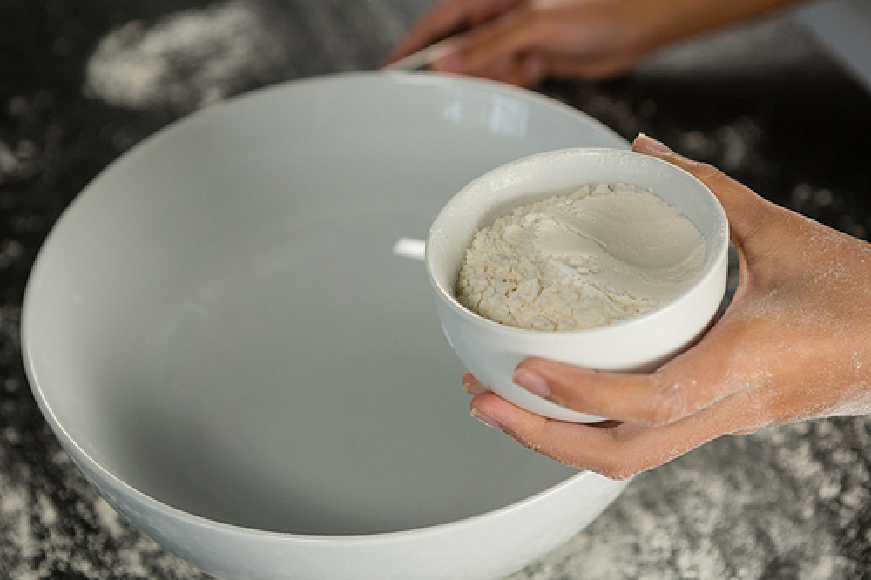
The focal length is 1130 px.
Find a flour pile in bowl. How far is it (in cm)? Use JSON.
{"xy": [580, 260], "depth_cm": 44.2}
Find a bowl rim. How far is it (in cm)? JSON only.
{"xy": [229, 526], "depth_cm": 44.0}
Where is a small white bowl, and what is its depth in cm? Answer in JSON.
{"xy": [586, 343], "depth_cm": 40.7}
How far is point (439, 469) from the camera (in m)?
0.55
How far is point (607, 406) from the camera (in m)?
0.41
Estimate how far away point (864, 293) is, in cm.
46.0
